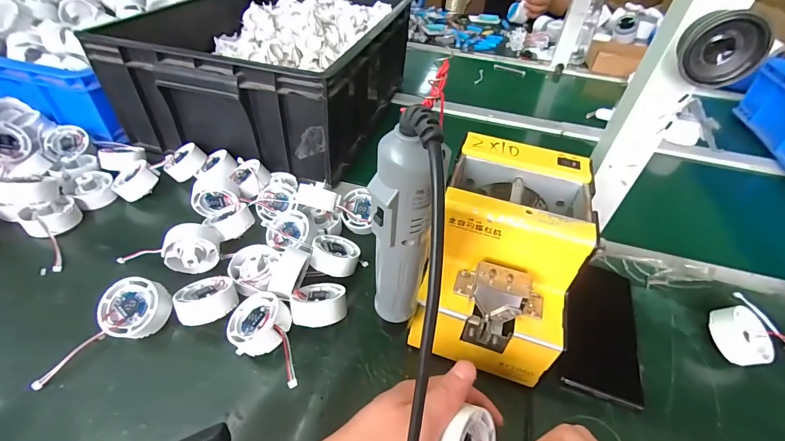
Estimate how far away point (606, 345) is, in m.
0.389
